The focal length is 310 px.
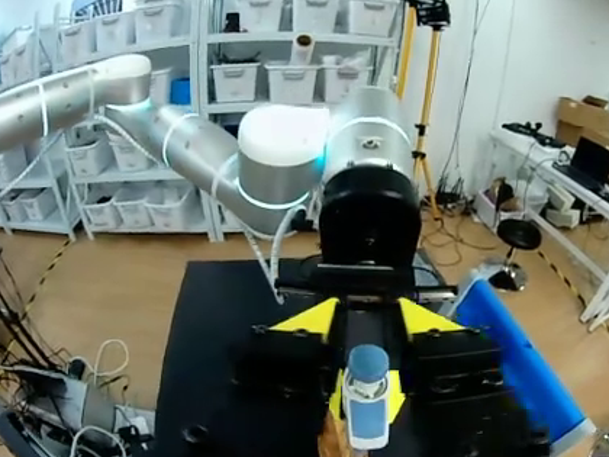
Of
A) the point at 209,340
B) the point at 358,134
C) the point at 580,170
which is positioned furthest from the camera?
the point at 580,170

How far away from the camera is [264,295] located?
0.74 m

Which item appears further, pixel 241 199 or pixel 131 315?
pixel 131 315

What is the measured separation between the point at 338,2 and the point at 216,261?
4.980 ft

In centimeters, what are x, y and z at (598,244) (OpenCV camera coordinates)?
(271.7, 26.4, 189.3)

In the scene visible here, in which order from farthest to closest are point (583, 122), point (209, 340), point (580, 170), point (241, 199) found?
point (583, 122)
point (580, 170)
point (209, 340)
point (241, 199)

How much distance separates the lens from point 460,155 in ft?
8.15

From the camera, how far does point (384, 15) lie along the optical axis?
1398 millimetres

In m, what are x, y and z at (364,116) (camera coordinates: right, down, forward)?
(0.065, -0.124, 0.320)

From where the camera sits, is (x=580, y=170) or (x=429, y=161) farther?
(x=429, y=161)

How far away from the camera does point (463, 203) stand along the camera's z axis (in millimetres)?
2558

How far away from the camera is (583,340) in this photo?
1.18m

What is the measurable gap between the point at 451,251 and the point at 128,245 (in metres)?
2.47

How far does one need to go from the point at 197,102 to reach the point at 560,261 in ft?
9.40

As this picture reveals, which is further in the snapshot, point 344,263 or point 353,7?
point 353,7

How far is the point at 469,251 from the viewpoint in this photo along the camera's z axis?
6.716 ft

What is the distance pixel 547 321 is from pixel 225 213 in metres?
2.23

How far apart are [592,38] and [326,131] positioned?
3.88 metres

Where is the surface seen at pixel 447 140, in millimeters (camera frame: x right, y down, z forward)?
(1229, -765, 2369)

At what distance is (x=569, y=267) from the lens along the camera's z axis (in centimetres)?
172.0

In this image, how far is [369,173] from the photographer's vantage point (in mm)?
187

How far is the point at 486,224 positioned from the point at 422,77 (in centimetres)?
135.9

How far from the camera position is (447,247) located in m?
2.11
